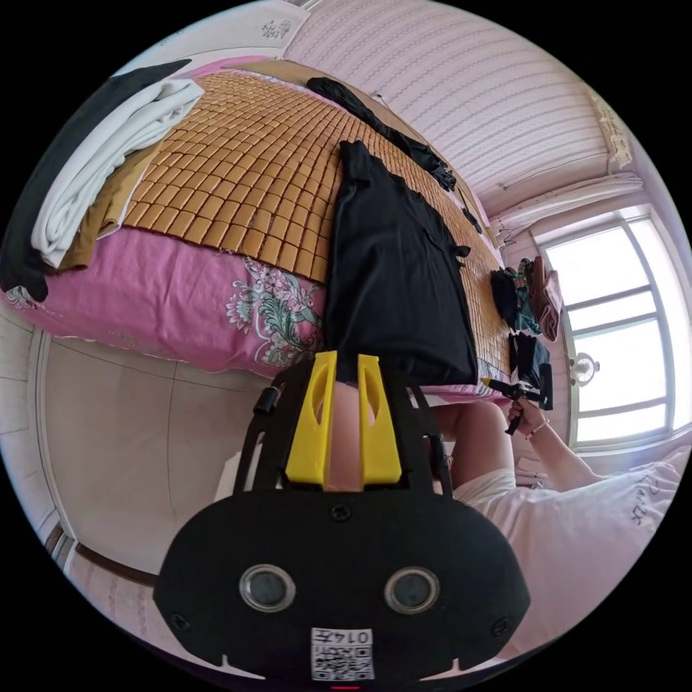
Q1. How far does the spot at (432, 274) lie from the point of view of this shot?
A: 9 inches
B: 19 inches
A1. B

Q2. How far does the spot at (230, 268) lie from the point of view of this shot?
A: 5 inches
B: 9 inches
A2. B

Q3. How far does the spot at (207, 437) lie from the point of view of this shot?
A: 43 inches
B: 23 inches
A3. B

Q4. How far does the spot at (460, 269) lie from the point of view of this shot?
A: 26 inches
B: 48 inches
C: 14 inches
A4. A

